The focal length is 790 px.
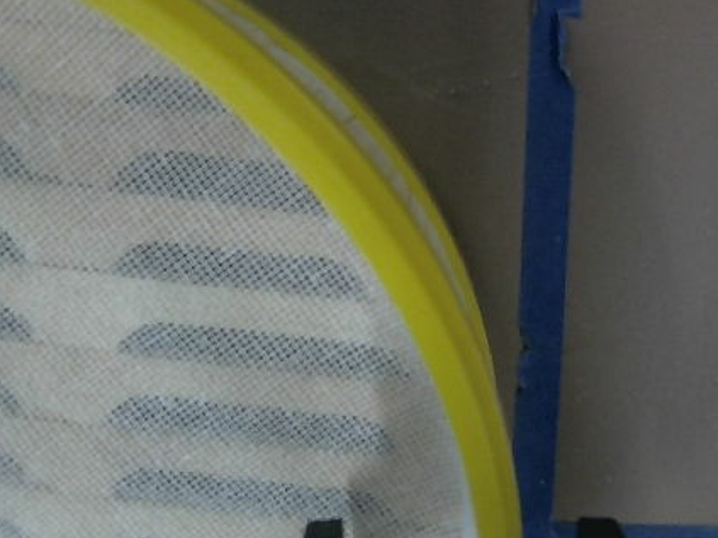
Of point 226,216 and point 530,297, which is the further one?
point 530,297

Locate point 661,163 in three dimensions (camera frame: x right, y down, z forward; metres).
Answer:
(0.063, -0.022, 0.162)

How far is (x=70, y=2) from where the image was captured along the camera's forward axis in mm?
133

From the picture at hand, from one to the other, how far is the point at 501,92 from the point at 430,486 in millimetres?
81

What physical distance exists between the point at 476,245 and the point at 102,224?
75 mm

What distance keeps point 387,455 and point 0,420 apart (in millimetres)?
77

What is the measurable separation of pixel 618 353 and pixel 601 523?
40mm

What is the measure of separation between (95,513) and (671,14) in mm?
154

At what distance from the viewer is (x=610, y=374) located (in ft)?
0.569

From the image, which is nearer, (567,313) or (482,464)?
(482,464)

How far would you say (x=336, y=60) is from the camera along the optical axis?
163mm

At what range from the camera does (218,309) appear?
151 millimetres

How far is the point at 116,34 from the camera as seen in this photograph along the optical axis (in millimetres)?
135

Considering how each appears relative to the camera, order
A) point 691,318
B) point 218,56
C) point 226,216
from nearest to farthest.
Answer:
point 218,56 < point 226,216 < point 691,318

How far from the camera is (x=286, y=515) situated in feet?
0.524

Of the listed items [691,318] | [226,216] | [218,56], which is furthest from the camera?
[691,318]

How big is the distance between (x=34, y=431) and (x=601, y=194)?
4.94 inches

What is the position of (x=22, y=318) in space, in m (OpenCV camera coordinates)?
(-0.065, 0.010, 0.156)

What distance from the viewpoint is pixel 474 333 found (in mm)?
117

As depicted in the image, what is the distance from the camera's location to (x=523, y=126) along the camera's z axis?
0.162 meters

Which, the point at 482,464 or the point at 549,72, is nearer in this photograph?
the point at 482,464

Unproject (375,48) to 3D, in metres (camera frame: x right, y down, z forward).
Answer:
(0.004, -0.045, 0.161)

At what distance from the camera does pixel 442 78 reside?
0.162 metres
